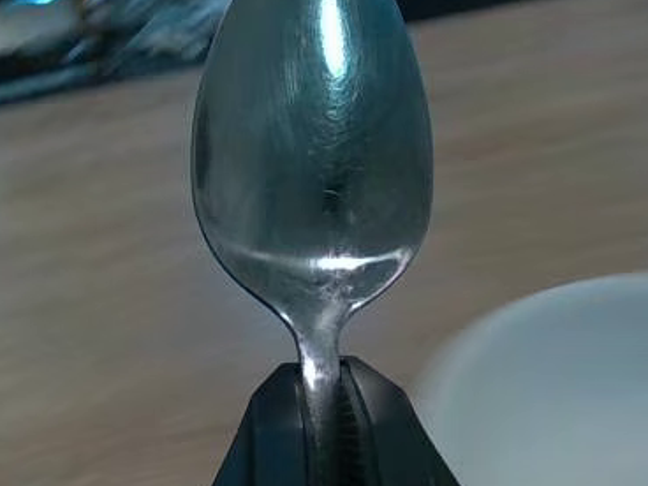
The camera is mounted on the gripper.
Operator: does the surface at (136,434) sit closer to the lens than the shiny spoon @ (312,125) does
[A] No [B] Yes
Robot: [A]
Operator: does the surface at (106,388) sit closer to the lens than the surface at (439,456) does
[A] No [B] Yes
Robot: [A]
Operator: does the surface at (51,404) sit closer to the lens than the surface at (370,9) does
[A] No [B] Yes
Robot: [A]
Operator: does the surface at (539,164) sit closer to the lens than the surface at (154,419) does
[A] No [B] Yes
Robot: [A]
